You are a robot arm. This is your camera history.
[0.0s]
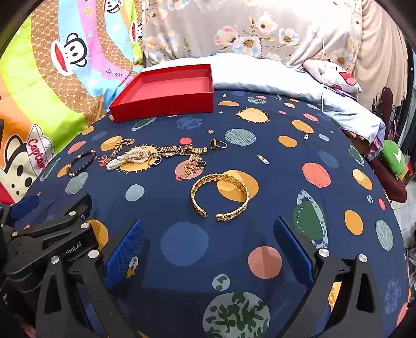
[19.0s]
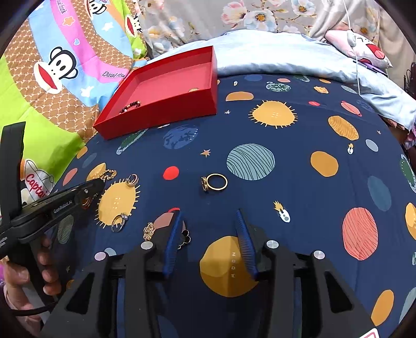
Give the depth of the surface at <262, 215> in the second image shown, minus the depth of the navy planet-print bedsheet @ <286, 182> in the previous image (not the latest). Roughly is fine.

-6 cm

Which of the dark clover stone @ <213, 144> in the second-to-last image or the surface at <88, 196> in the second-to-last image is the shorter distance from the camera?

the surface at <88, 196> in the second-to-last image

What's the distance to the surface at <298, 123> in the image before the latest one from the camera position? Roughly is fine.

30 cm

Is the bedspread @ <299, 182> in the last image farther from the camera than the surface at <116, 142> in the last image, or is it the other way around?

the surface at <116, 142> in the last image

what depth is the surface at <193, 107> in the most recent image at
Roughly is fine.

22 cm

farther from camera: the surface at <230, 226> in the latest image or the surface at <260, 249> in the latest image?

the surface at <230, 226> in the latest image

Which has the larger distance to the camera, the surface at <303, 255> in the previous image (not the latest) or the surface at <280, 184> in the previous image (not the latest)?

the surface at <280, 184> in the previous image (not the latest)

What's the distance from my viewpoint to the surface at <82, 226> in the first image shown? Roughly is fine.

8 cm

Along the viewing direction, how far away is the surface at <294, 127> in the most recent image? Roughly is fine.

18 cm

